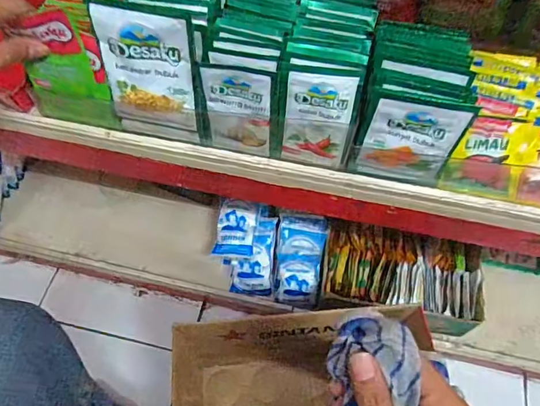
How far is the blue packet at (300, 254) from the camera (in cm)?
75.8
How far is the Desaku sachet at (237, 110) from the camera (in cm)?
37.0
